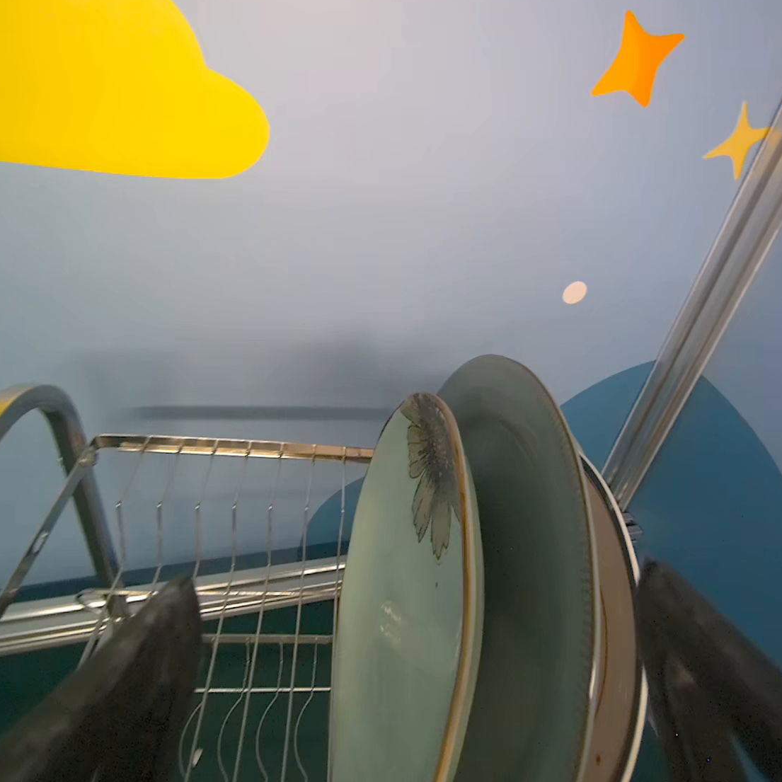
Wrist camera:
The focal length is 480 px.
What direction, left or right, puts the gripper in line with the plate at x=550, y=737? right
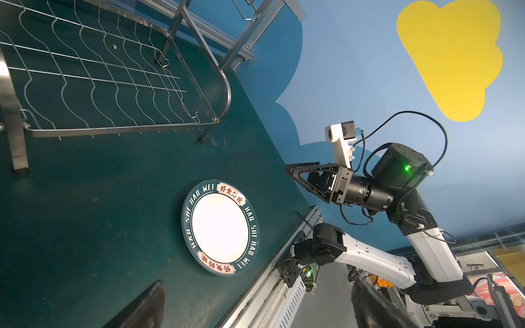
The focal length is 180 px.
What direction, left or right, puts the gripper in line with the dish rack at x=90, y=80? left
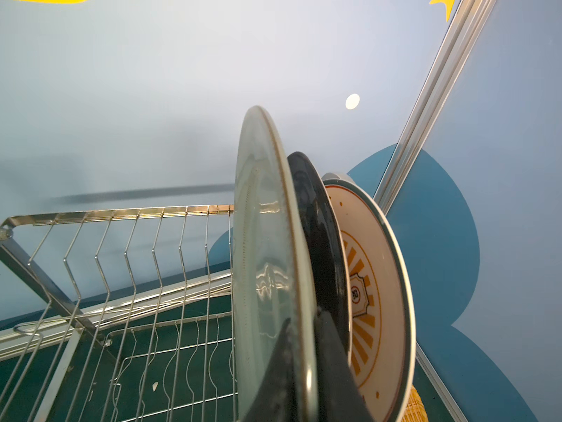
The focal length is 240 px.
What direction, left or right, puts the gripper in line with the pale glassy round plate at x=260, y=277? left
